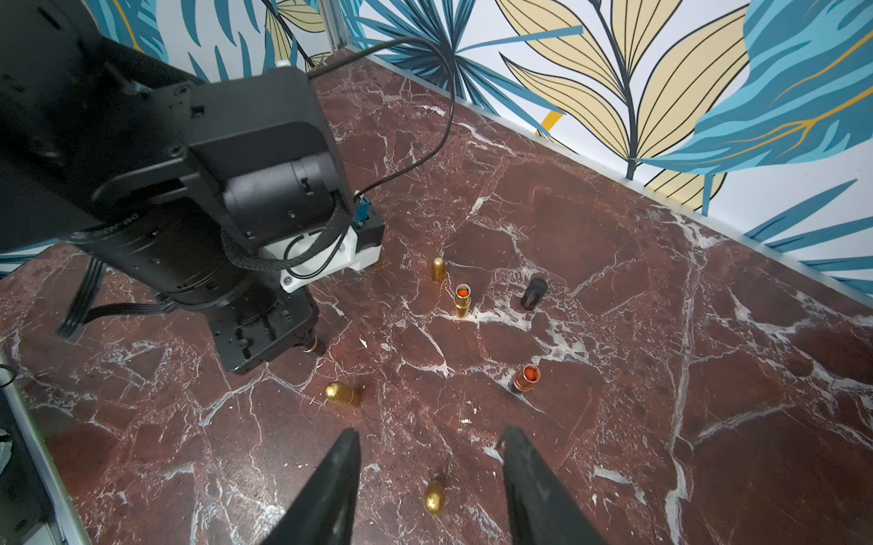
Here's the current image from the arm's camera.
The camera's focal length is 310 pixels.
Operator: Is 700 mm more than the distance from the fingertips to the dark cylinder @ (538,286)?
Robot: yep
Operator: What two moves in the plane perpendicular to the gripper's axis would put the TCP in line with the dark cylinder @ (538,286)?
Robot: right by 121 mm / down by 84 mm
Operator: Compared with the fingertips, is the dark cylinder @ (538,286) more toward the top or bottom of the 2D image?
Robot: top
